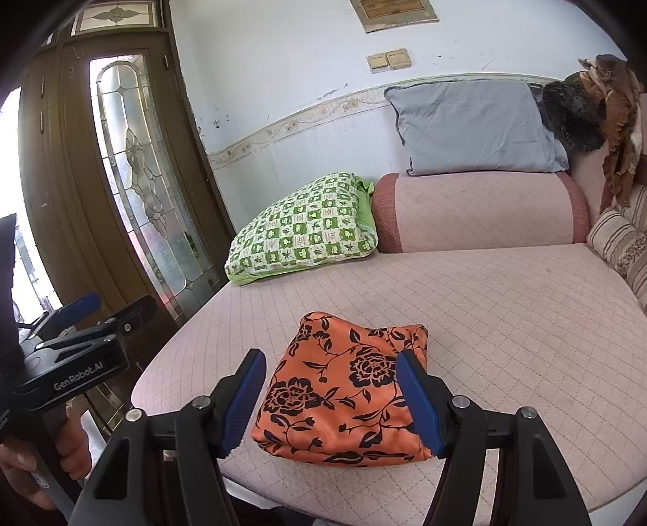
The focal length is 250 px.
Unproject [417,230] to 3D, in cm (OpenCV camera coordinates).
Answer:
(28.1, -10.1, 71.8)

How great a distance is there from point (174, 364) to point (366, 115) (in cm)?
106.7

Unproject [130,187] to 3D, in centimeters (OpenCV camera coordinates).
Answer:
(-83.7, -35.3, 81.9)

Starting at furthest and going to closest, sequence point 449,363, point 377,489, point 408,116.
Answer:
point 408,116 → point 449,363 → point 377,489

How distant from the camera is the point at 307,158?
42.23 inches

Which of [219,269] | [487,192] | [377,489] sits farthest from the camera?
[219,269]

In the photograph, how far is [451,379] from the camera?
30.5cm

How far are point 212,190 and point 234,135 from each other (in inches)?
12.73

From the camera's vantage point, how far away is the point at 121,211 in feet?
2.587

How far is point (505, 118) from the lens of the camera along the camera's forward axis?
55.9 centimetres

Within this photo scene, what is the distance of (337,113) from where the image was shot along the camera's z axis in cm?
91.3

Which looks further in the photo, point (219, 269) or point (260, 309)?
point (219, 269)

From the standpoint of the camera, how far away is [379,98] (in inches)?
32.06

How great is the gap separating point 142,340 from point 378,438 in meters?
1.042

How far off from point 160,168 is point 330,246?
0.921 metres

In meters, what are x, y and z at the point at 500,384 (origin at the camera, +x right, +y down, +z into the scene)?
(0.255, 0.167, 0.261)

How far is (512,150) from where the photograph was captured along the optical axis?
22.81 inches

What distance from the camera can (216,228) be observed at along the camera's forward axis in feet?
4.146

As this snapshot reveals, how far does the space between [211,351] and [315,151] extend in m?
0.897

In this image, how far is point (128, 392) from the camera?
70.8 centimetres

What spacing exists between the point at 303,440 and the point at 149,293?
0.995 meters

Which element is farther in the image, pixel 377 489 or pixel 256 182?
pixel 256 182

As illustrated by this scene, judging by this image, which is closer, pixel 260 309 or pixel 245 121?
pixel 260 309
